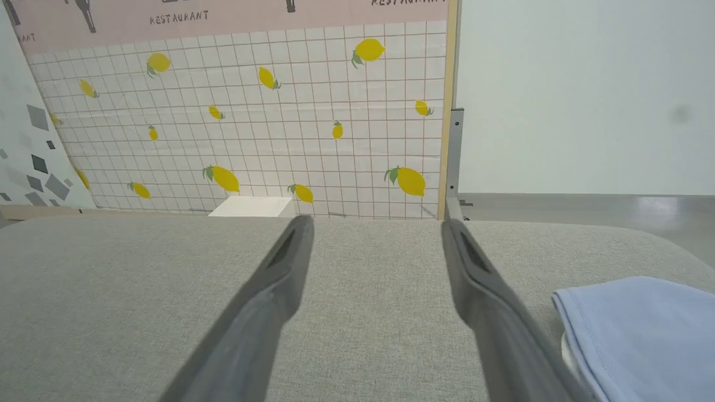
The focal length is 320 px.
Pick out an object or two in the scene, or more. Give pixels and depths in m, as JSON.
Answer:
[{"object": "garment", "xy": [681, 349], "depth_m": 0.217}]

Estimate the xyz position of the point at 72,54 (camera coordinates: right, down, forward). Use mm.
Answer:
(-835, -428, 933)

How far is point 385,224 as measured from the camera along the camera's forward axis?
1.484ft

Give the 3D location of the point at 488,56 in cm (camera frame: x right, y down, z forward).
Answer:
(37.8, -41.5, 90.7)

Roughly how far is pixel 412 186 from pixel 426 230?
0.525 metres

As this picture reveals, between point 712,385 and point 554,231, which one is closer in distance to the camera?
point 712,385

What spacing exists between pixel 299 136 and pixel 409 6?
17.22 inches

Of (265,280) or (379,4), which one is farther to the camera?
(379,4)

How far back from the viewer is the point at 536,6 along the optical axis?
32.57 inches

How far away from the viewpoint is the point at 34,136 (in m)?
1.097

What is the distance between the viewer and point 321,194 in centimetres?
101.3

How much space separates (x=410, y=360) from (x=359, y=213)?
2.509ft

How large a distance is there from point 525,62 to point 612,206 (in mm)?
578

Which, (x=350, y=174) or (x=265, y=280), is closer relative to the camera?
(x=265, y=280)

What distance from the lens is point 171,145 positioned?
102.4cm

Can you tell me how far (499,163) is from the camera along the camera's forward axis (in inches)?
41.29

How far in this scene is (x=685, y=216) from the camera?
40.26 inches

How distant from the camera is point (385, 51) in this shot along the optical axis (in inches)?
31.10
